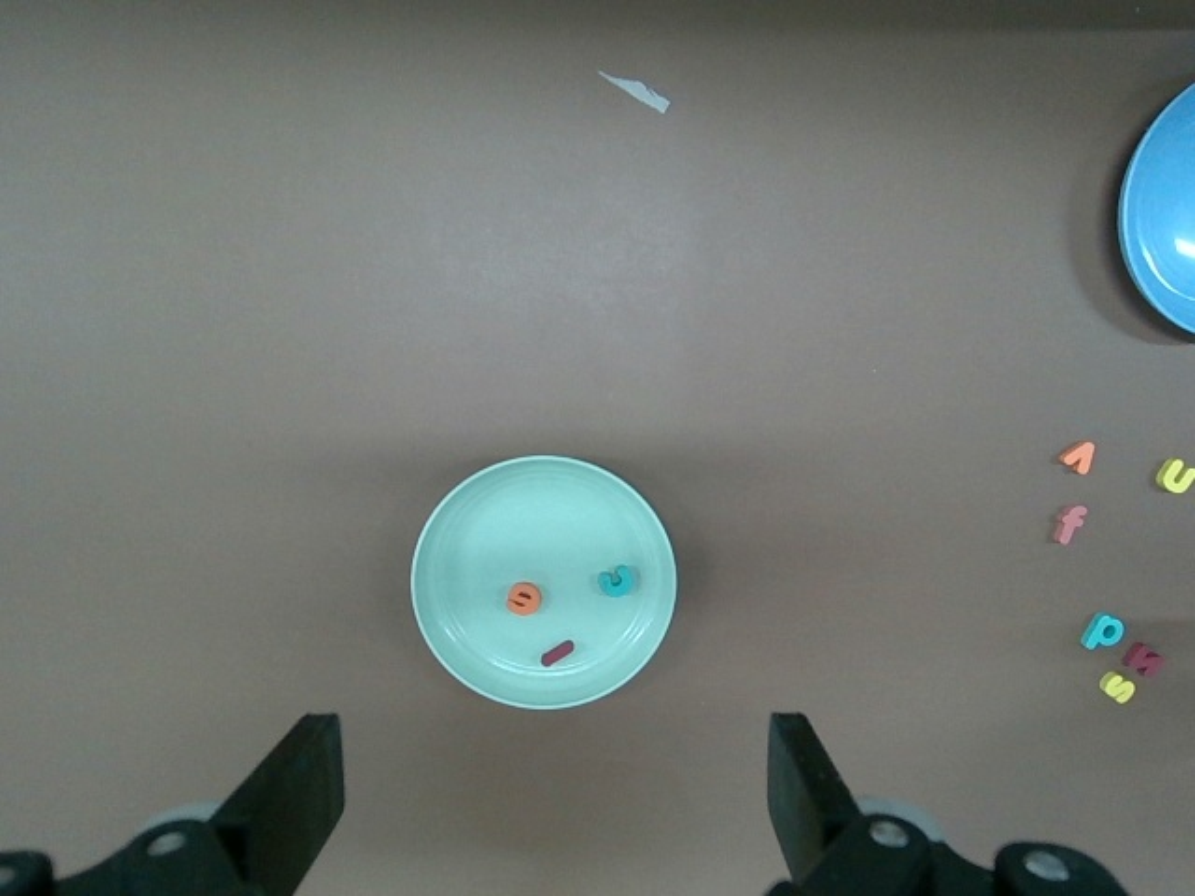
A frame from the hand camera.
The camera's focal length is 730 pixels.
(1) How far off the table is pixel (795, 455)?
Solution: Its height is 0.0 inches.
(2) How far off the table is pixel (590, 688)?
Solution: Its height is 0.9 inches.
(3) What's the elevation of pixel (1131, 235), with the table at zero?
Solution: Its height is 0.8 inches.
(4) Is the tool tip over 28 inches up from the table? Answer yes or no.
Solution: No
